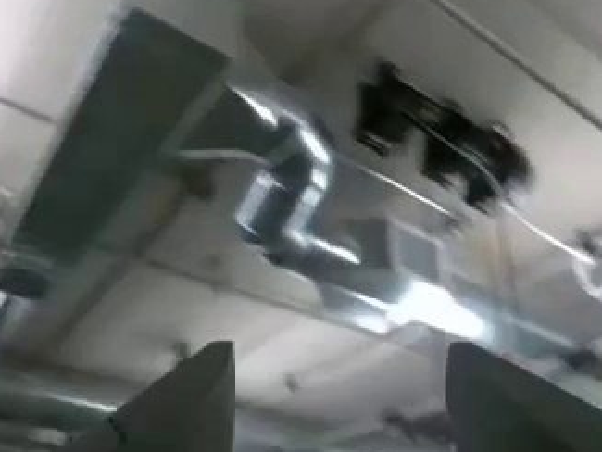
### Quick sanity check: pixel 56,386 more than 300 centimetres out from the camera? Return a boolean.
True

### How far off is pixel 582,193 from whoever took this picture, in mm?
Somewhere near 2441 millimetres.

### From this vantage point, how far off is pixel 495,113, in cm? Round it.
212 centimetres.

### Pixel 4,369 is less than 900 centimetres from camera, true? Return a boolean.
True

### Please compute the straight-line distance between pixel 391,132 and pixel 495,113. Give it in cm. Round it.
Around 36 centimetres, point to point.

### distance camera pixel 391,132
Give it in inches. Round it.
Its depth is about 87 inches.

